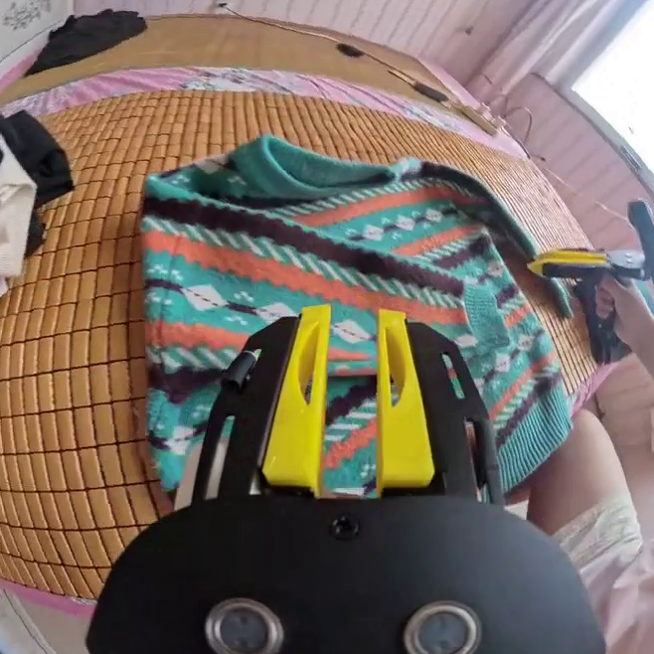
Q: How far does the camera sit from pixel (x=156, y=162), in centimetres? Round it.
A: 36 centimetres.
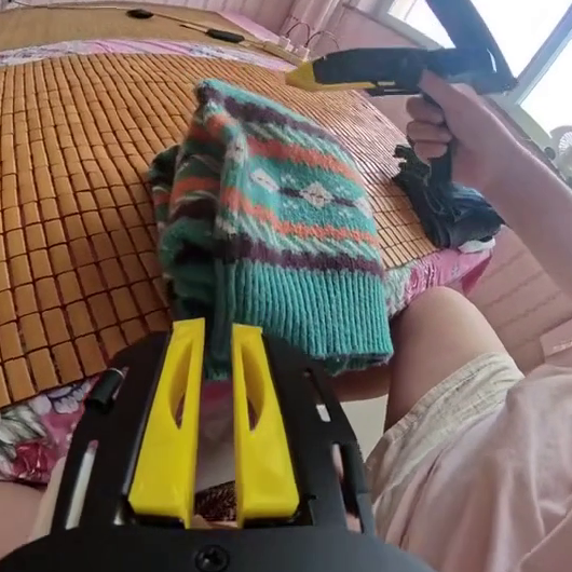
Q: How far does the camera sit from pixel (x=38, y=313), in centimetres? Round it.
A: 23 centimetres.
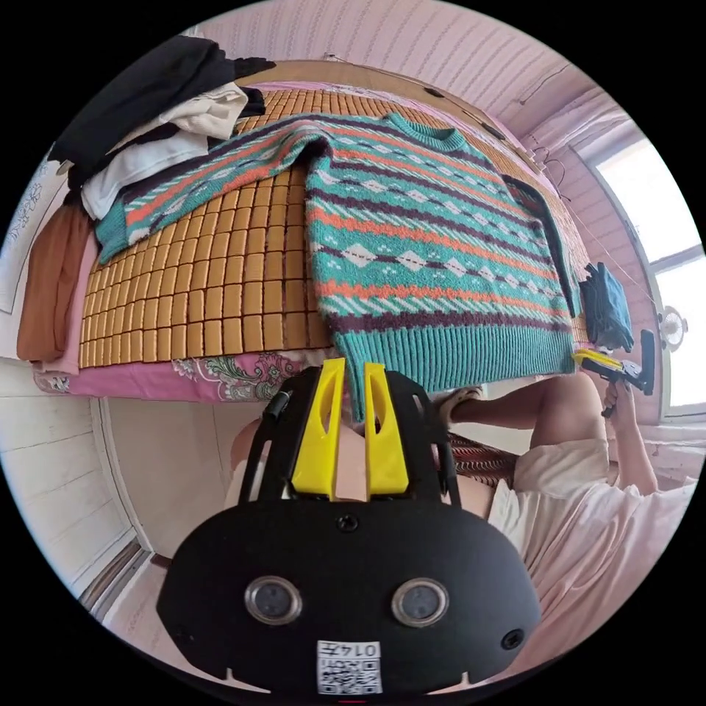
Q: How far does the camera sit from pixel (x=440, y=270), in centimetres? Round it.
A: 27 centimetres.
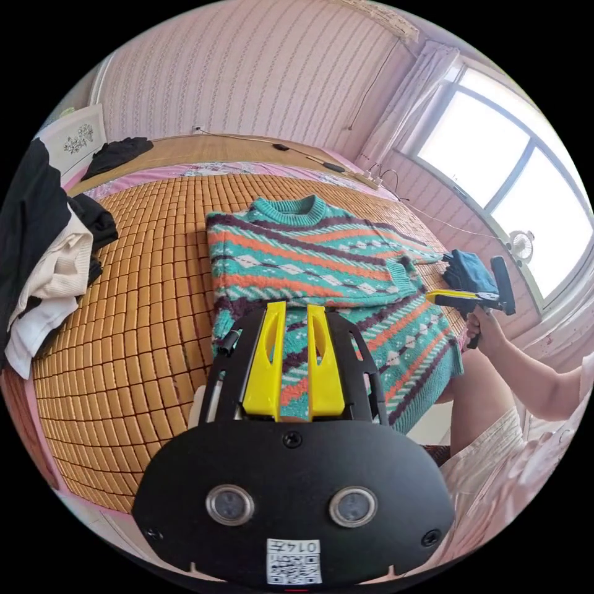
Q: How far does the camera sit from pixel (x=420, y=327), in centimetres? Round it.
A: 38 centimetres.
